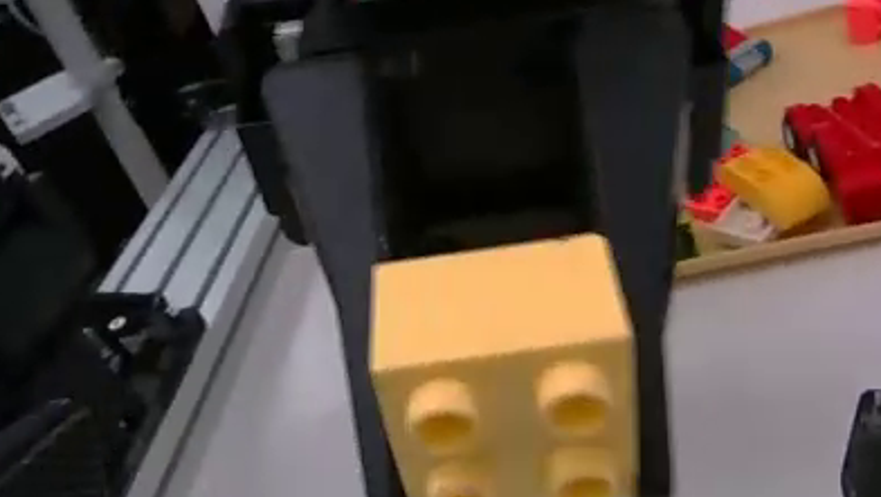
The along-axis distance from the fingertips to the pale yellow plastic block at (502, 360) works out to 1.2 cm.
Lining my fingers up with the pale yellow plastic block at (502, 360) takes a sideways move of 0.4 cm to the right.
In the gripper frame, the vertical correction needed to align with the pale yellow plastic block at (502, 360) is 0.2 cm up.
